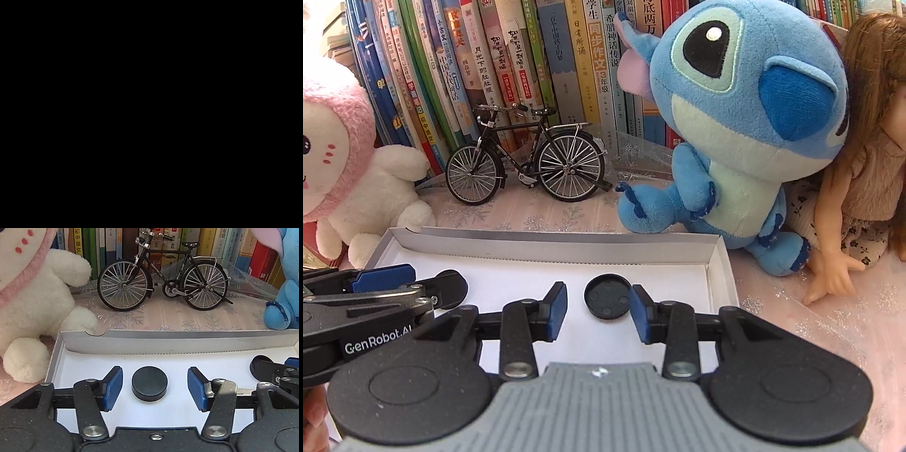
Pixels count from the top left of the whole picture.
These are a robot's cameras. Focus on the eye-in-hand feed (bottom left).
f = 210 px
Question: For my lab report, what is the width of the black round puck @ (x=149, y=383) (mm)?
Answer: 33 mm.

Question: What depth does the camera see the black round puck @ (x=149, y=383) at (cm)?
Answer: 18.4 cm.

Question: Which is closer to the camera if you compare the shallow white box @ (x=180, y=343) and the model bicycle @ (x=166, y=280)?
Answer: The shallow white box.

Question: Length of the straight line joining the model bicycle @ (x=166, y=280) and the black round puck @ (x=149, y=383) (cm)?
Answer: 14.3 cm.

